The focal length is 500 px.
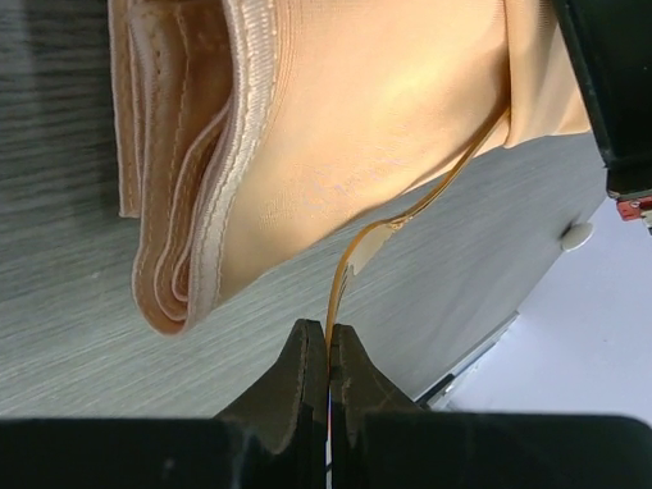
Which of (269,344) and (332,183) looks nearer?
(332,183)

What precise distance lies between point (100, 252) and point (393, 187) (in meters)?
0.087

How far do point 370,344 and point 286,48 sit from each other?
0.849 feet

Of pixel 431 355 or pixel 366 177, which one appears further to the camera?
pixel 431 355

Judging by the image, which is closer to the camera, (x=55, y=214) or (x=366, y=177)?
(x=55, y=214)

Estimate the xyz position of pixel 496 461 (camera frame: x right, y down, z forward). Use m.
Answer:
(0.011, 0.014, 0.031)

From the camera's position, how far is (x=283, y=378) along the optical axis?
9.4 cm

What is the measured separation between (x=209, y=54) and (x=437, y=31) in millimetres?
66

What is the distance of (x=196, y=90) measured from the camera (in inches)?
3.62

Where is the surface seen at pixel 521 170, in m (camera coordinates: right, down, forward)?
(0.120, -0.045, 0.306)

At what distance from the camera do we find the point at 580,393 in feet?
2.755

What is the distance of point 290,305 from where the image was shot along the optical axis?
20.2 cm

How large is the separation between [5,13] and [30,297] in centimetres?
6.0

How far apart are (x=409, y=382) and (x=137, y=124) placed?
0.498m

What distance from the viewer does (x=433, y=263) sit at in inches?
11.95

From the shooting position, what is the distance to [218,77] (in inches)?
3.60

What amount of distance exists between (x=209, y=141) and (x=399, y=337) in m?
0.301

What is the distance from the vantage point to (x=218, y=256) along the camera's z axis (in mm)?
109

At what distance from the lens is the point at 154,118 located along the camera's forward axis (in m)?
0.091

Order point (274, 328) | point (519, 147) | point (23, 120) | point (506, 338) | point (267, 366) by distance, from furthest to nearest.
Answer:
point (506, 338)
point (519, 147)
point (267, 366)
point (274, 328)
point (23, 120)

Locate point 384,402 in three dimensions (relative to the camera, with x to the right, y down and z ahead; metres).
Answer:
(0.010, 0.026, 0.082)

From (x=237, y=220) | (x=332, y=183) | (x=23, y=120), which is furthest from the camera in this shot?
(x=332, y=183)

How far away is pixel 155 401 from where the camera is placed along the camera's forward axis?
17.7cm
